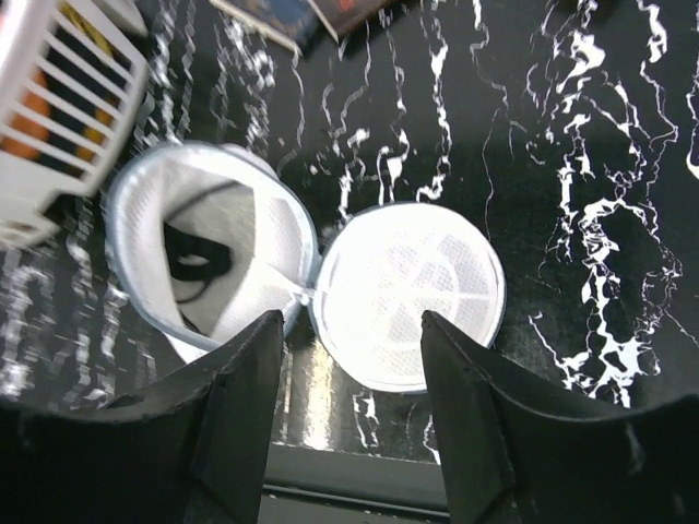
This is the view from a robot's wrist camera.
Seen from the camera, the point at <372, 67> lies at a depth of 42 centimetres.
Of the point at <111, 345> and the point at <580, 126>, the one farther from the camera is the point at <111, 345>.
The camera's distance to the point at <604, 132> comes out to 35 centimetres.
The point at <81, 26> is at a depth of 39 centimetres.
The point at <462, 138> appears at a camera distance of 38 centimetres.
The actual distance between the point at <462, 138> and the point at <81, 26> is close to 36 centimetres.
